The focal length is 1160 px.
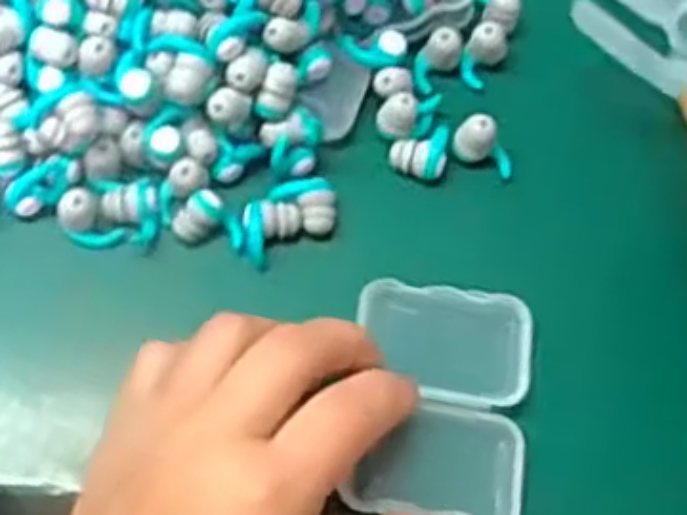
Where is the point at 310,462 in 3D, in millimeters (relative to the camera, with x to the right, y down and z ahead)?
(-10, 55, 326)

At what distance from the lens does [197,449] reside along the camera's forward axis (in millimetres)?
325

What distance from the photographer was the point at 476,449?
1.248 feet

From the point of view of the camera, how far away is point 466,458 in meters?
0.380

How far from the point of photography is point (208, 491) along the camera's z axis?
0.319m

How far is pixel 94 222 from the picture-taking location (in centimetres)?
40.2

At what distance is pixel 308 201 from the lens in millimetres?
406

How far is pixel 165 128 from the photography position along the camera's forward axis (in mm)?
399

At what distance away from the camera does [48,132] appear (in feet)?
1.272

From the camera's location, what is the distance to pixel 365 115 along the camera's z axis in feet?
1.403
